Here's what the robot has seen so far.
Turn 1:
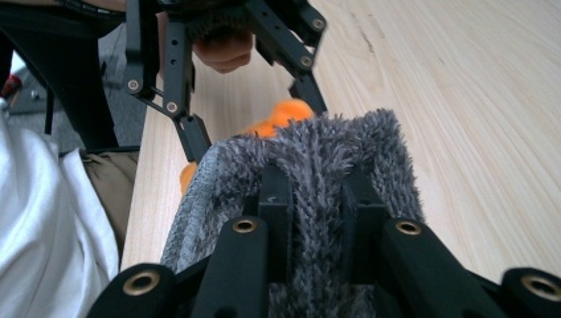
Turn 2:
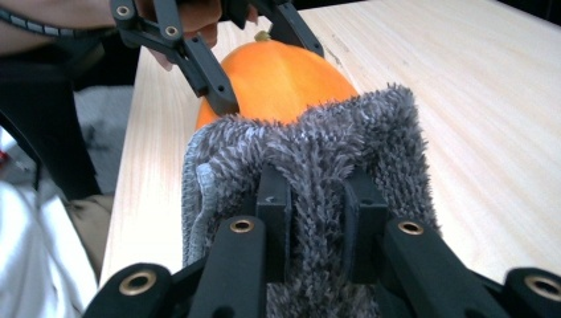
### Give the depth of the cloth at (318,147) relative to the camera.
82 mm

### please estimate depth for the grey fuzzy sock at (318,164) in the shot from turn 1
84 mm

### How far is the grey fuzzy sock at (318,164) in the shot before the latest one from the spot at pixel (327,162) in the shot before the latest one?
3 mm

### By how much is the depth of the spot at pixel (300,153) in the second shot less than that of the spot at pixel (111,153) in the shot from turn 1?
295 mm

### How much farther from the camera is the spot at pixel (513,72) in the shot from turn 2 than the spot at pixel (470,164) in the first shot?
78 mm

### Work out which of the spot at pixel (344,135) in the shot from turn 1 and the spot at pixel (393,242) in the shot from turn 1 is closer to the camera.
the spot at pixel (393,242) in the shot from turn 1

